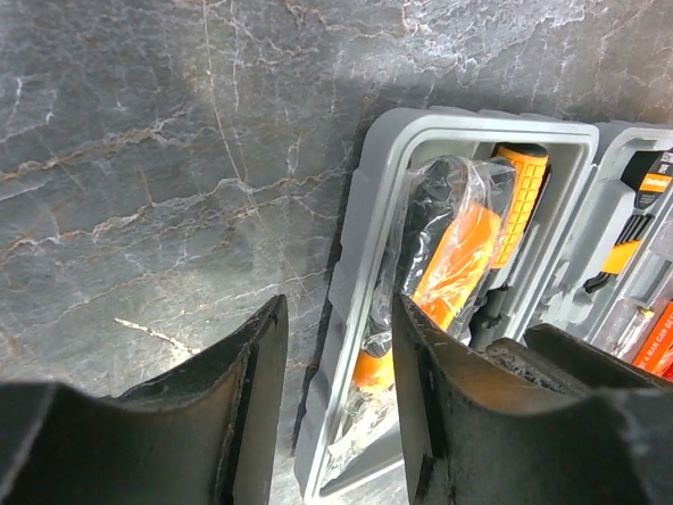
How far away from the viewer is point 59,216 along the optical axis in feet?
0.38

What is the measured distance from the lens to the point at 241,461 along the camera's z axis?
7.7cm

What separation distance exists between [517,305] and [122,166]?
20.2 cm

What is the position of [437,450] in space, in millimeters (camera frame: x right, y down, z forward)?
(17, 33, 74)

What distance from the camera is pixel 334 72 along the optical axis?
0.446ft

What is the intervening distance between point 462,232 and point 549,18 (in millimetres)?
95

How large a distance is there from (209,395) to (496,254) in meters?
0.15

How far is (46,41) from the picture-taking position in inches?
3.80

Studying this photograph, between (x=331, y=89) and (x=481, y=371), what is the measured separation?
96 mm

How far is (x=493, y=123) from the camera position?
0.15 meters

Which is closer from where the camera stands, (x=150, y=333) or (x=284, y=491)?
(x=150, y=333)

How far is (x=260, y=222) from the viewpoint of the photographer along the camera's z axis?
0.15m

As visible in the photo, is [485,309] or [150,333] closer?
[150,333]

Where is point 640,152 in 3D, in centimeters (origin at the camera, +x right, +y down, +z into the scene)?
(17.4, -5.7, 24.8)

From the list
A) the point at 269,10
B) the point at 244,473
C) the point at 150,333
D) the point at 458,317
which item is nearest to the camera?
the point at 244,473

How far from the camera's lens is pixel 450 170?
0.15 meters

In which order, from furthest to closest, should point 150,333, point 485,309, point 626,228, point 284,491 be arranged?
point 626,228 > point 284,491 > point 485,309 > point 150,333

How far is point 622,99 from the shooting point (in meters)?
0.23

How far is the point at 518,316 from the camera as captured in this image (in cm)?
24.2

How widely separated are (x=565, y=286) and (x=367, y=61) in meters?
0.21

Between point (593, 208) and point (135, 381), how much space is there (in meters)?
0.25

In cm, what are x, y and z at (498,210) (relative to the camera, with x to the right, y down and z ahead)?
(6.2, -1.6, 16.8)

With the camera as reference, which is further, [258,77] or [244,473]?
[258,77]
